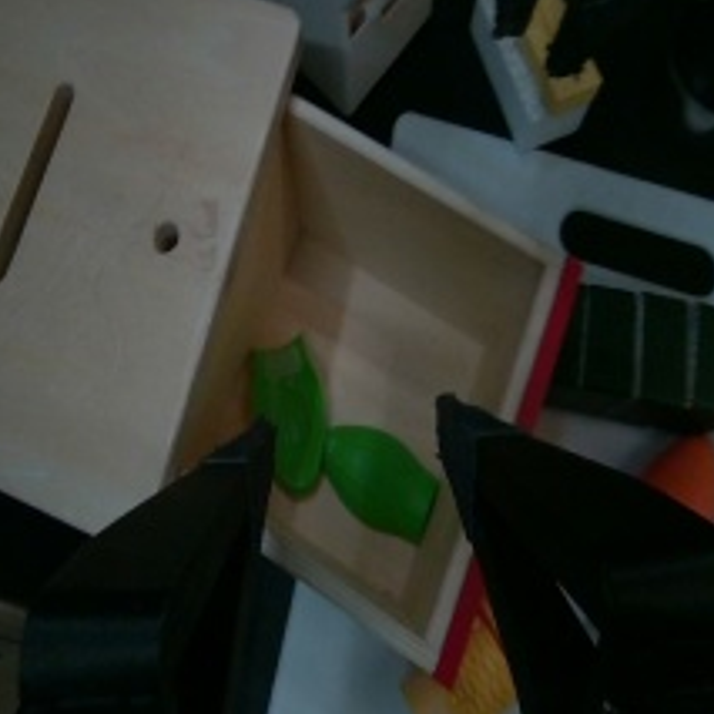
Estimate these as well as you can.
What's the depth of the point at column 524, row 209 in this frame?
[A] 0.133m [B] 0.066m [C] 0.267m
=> C
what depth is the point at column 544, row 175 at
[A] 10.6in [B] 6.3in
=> A
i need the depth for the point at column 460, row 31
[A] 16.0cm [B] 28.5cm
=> B
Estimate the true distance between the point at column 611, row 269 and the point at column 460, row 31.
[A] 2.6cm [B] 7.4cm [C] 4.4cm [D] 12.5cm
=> D
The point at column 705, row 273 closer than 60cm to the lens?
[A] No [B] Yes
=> B
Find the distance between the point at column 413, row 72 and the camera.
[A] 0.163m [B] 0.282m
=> B
